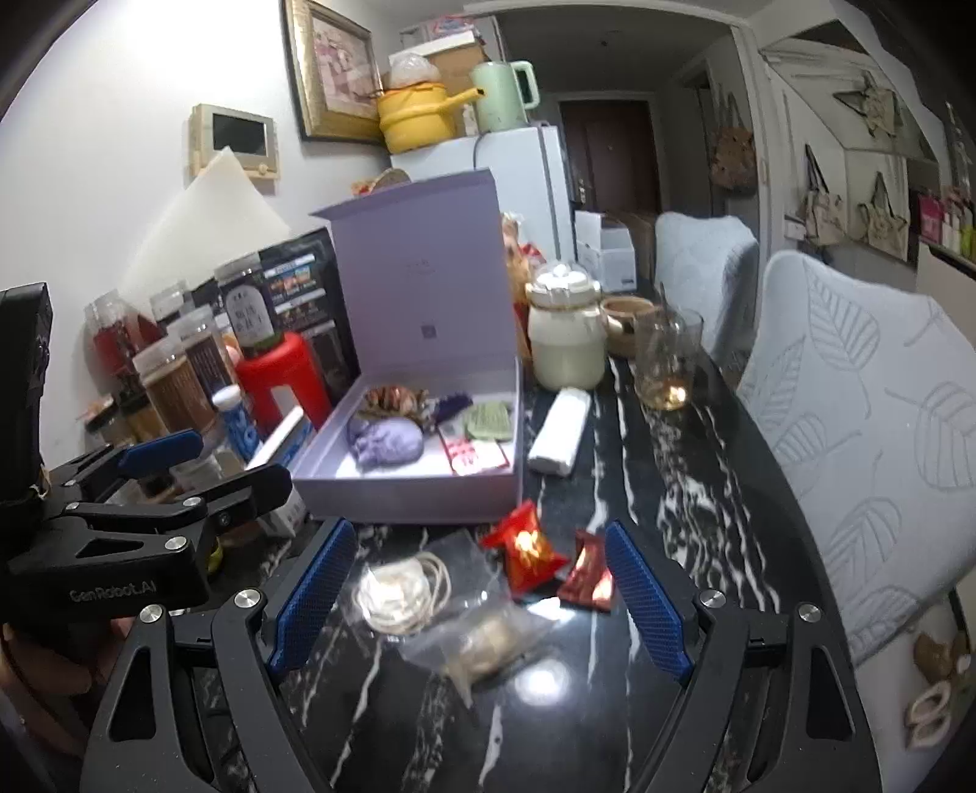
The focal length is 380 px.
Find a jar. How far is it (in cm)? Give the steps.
Position in the image: (567, 334)
Opposite edges: (528, 329), (603, 324)
Span in pixels = √((603 - 528)² + (329 - 324)²) = 75 px
Actual span ≈ 9.2 cm
Depth = focal length · actual span / span in pixels = 380 · 9.2 / 75 = 46.6 cm
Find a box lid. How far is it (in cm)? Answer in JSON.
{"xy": [418, 249], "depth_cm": 42.7}
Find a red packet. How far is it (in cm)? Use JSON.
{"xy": [534, 563], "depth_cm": 25.6}
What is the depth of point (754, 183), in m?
1.286
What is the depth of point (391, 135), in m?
0.864
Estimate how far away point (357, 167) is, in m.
0.895
